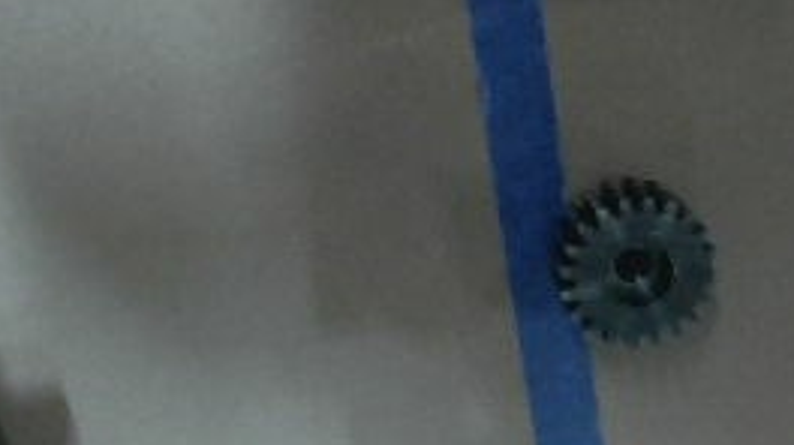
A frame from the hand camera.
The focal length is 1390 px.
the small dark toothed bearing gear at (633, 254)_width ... 2.0 centimeters.
